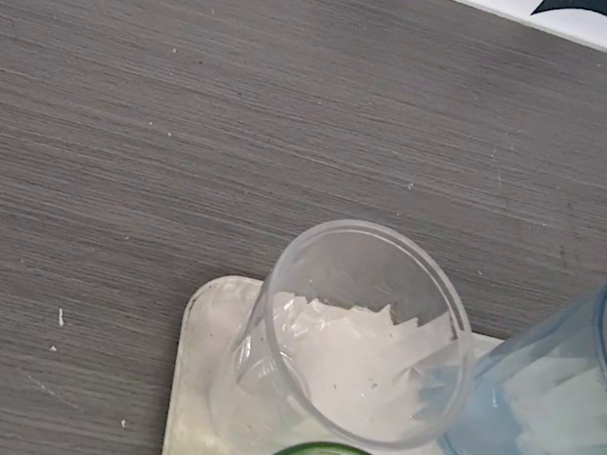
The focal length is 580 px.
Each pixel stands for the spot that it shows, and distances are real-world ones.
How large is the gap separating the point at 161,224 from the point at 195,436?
0.408ft

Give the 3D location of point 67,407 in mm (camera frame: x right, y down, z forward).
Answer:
(-126, 90, 288)

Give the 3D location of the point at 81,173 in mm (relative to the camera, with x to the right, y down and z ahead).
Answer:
(-142, -33, 350)

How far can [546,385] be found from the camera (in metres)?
0.282

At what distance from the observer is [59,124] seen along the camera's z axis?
359mm

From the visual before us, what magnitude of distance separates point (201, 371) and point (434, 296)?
0.144 m

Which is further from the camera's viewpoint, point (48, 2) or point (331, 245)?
point (48, 2)

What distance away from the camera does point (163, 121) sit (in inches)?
15.49

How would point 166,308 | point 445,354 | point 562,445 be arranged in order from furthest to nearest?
point 166,308
point 562,445
point 445,354

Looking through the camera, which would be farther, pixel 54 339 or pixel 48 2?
pixel 48 2

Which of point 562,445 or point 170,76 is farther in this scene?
point 170,76

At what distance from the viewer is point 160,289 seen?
0.338m

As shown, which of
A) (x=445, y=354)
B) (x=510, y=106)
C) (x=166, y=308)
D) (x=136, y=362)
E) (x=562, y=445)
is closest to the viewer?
(x=445, y=354)

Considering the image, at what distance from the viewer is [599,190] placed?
0.535 meters

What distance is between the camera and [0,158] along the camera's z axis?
33.2 cm

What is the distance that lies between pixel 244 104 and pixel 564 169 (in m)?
0.273

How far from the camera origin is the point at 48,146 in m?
0.350

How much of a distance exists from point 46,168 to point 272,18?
0.228m

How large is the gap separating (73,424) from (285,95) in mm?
272

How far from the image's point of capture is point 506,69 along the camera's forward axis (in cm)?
56.2

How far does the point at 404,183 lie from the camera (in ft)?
1.490

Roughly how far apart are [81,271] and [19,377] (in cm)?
6.8

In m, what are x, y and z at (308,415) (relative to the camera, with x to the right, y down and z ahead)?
(0.000, 0.058, 0.193)
